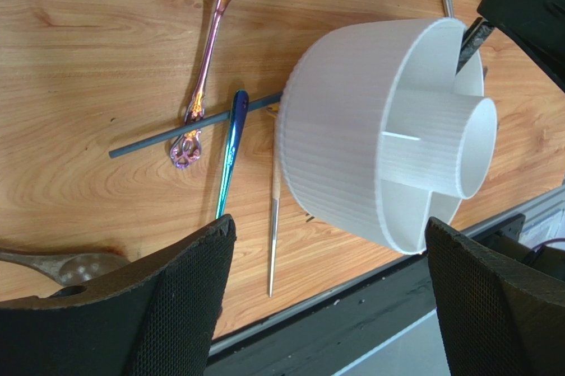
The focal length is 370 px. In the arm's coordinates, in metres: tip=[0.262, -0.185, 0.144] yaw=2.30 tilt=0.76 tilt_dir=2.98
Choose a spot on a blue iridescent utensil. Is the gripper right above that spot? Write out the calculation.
Blue iridescent utensil: at (239, 109)
Going straight down, the gripper lands at: (211, 137)
Error right in the image: about 0.017 m
Error up in the image: about 0.021 m
Image right, in the arm's axes = (cos(yaw), sin(yaw)) = (cos(2.30), sin(2.30)) = (-0.666, 0.746)
Image up, in the arm's axes = (-sin(yaw), cos(yaw)) = (-0.746, -0.666)
Move = error right * image right + error up * image up = 0.017 * (-0.666, 0.746) + 0.021 * (-0.746, -0.666) = (-0.027, -0.001) m
Target = tip + move = (0.262, -0.185) + (-0.027, -0.001) = (0.235, -0.186) m
Length of the move = sqrt((-0.027)^2 + (-0.001)^2) = 0.027 m
Lined up (within 0.02 m)? 0.027 >= 0.02, so no
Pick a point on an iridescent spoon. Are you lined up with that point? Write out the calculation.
Iridescent spoon: at (187, 150)
Going straight down, the gripper lands at: (211, 137)
Error right in the image: about -0.017 m
Error up in the image: about -0.005 m
Image right, in the arm's axes = (cos(yaw), sin(yaw)) = (cos(2.30), sin(2.30)) = (-0.666, 0.746)
Image up, in the arm's axes = (-sin(yaw), cos(yaw)) = (-0.746, -0.666)
Move = error right * image right + error up * image up = -0.017 * (-0.666, 0.746) + (-0.005) * (-0.746, -0.666) = (0.015, -0.009) m
Target = tip + move = (0.262, -0.185) + (0.015, -0.009) = (0.277, -0.194) m
Length of the move = sqrt(0.015^2 + (-0.009)^2) = 0.017 m
Lined up (within 0.02 m)? 0.017 < 0.02, so yes
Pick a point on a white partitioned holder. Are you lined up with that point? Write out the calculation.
White partitioned holder: at (426, 133)
Going straight down, the gripper lands at: (211, 137)
Error right in the image: about 0.105 m
Error up in the image: about 0.009 m
Image right, in the arm's axes = (cos(yaw), sin(yaw)) = (cos(2.30), sin(2.30)) = (-0.666, 0.746)
Image up, in the arm's axes = (-sin(yaw), cos(yaw)) = (-0.746, -0.666)
Move = error right * image right + error up * image up = 0.105 * (-0.666, 0.746) + 0.009 * (-0.746, -0.666) = (-0.077, 0.072) m
Target = tip + move = (0.262, -0.185) + (-0.077, 0.072) = (0.185, -0.113) m
Length of the move = sqrt((-0.077)^2 + 0.072^2) = 0.105 m
Lined up (within 0.02 m)? 0.105 >= 0.02, so no
